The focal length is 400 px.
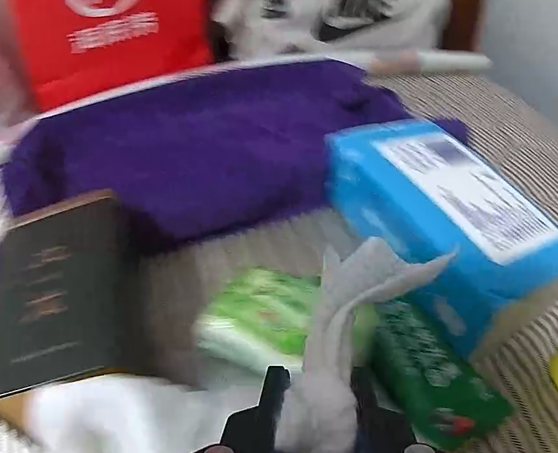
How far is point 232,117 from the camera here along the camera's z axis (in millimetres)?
399

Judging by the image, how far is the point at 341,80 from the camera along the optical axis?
0.407m

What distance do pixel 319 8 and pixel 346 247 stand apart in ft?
1.143

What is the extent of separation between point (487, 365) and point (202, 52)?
46.3 cm

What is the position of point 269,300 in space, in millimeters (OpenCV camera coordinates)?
(-5, 35, 188)

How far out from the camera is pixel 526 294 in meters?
0.159

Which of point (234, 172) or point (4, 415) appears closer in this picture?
point (4, 415)

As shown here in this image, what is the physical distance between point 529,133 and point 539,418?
0.370 m

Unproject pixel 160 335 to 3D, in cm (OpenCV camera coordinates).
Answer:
(-7.0, 6.1, 21.7)

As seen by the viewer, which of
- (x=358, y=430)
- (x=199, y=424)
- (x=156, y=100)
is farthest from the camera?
(x=156, y=100)

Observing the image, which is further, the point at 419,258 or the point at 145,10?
the point at 145,10

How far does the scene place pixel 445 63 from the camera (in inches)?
20.26

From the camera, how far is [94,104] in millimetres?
376

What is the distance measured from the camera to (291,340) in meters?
0.171

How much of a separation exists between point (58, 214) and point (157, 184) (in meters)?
0.119

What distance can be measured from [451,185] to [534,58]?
557 millimetres

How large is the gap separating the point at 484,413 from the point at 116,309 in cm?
18.2

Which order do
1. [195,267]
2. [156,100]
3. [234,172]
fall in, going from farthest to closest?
[156,100]
[234,172]
[195,267]

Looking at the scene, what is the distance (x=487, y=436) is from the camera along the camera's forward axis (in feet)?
0.535

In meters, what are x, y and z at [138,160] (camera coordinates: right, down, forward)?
(-0.128, -0.062, 0.347)

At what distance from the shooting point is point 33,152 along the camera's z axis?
30.9 cm

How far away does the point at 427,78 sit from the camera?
508 millimetres

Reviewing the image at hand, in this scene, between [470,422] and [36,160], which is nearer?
[470,422]
